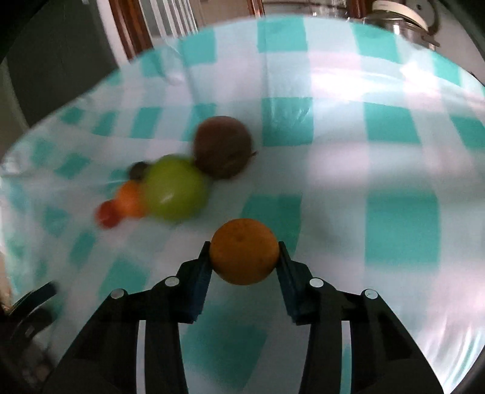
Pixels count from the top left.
Suppose a laser rangefinder on the camera measures both. Which reflection returns sooner, the orange seen at column 245, row 249 or the dark fruit seen at column 223, row 144?
Answer: the orange
Stretching a string straight from the camera to each, which of the green tomato seen at column 175, row 192 or the orange seen at column 245, row 249 needs less string?
Answer: the orange
